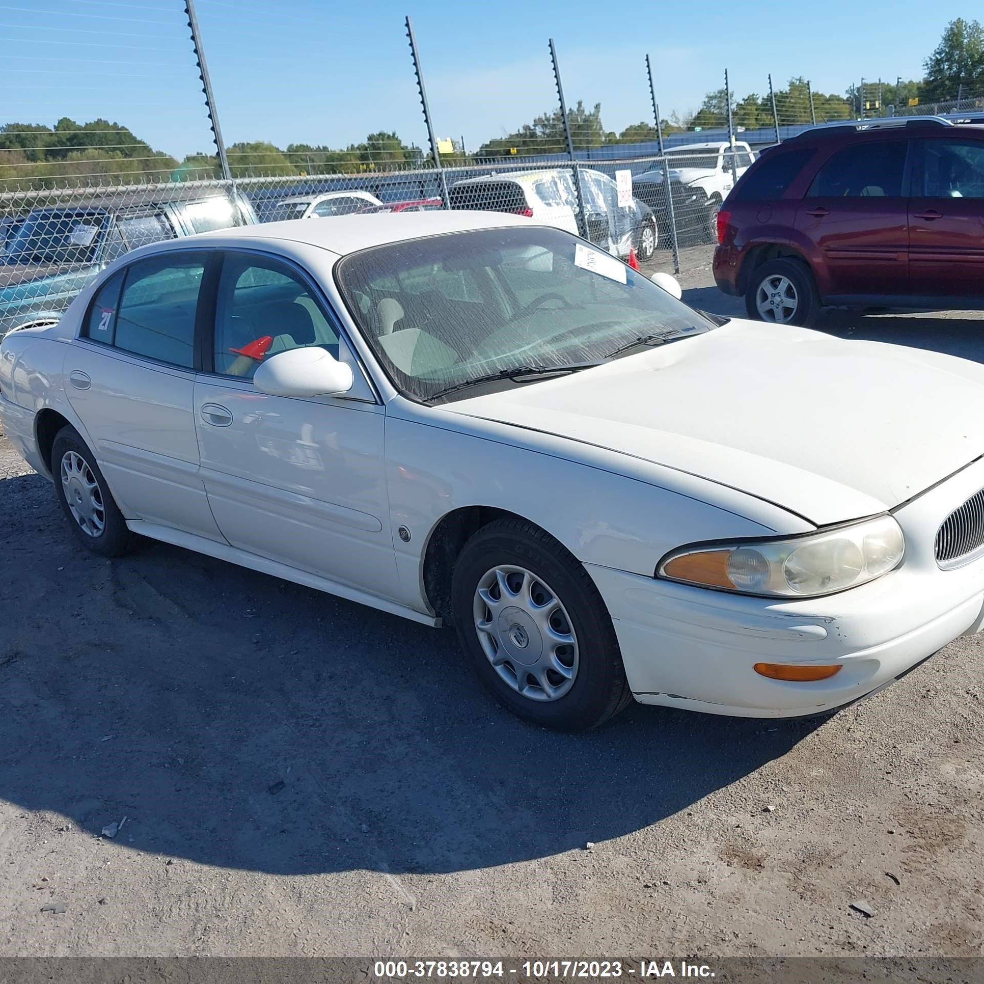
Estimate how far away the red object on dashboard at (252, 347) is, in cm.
420.3
